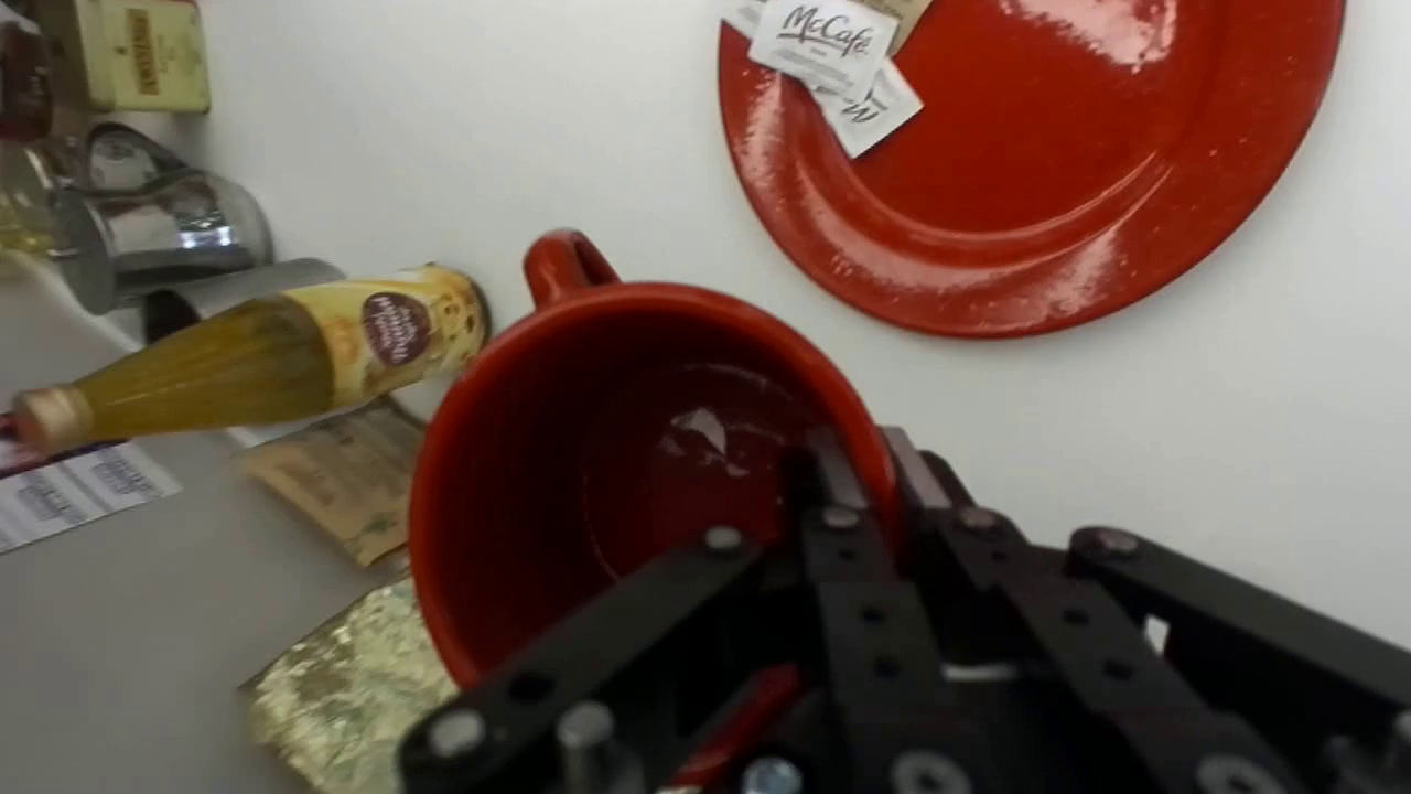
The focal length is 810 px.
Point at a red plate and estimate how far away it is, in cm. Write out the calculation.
Location: (1089, 156)
Opposite edges: (736, 168), (1283, 168)
Apparent span = 1283 − 736 = 547 px
Physical span ≈ 24.1 cm
Depth = focal length × physical span / apparent span = 810 × 24.1 / 547 = 35.7 cm
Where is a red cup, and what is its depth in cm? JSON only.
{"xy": [624, 415], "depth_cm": 21.3}
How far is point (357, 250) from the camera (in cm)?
63.4
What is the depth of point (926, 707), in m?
0.081
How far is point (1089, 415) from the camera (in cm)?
39.5
